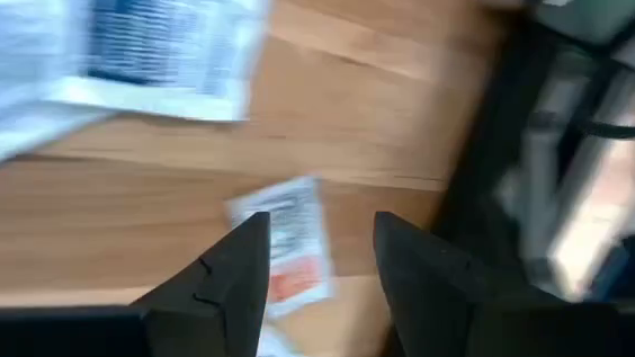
Input: Sideways adjustment for the red-printed packet at (288, 246)?
Output: Left 0.5 inches
Input: What's the hand-relative offset to the blue-printed packet at (157, 33)?
A: right 1.9 inches, up 2.1 inches and forward 0.4 inches
B: right 1.9 inches, down 2.1 inches and forward 0.4 inches
C: left 1.9 inches, down 2.1 inches and forward 0.4 inches
D: left 1.9 inches, up 2.1 inches and forward 0.4 inches
Output: D
Input: Would the red-printed packet at (288, 246) remain out ahead of the end effector after it moves 2 inches forward?
A: Yes
B: No
Output: B
Input: My hand camera: how far up or down to the red-printed packet at (288, 246) from my aim?
A: down 1.1 inches
B: up 1.1 inches
Output: A
